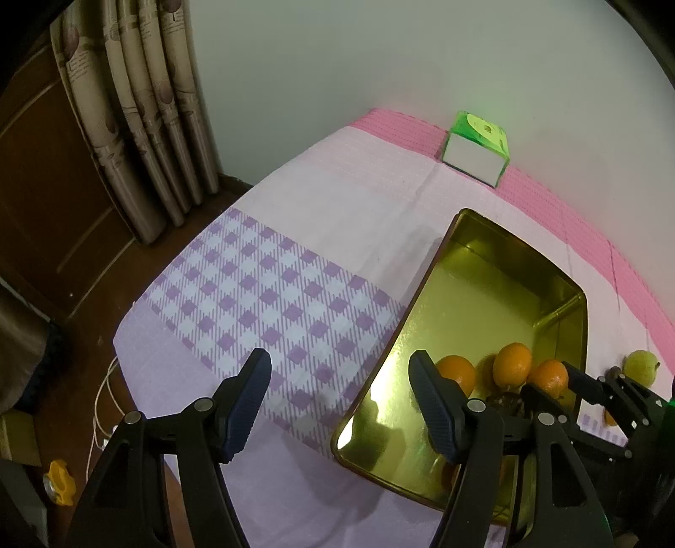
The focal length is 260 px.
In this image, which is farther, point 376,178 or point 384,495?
point 376,178

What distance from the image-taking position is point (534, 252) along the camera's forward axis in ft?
0.653

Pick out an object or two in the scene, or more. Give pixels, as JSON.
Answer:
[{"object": "curtain", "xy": [139, 105]}]

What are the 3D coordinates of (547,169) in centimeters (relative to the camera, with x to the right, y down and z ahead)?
(38.6, -21.4, 32.6)

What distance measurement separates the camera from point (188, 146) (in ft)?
2.484

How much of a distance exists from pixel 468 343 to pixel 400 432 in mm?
95

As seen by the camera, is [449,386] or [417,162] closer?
[449,386]

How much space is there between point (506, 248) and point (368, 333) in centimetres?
16.4

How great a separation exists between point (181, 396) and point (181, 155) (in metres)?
0.901

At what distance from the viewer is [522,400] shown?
147mm

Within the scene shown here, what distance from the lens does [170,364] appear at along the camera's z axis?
0.571ft

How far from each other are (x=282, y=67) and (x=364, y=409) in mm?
692

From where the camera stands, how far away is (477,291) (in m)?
0.226

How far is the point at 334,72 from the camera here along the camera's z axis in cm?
41.6

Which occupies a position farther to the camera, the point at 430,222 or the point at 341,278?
the point at 430,222

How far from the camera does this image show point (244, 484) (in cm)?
13.6

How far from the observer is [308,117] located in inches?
21.67

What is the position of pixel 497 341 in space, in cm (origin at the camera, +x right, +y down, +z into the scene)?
(14.5, 5.2, 20.1)
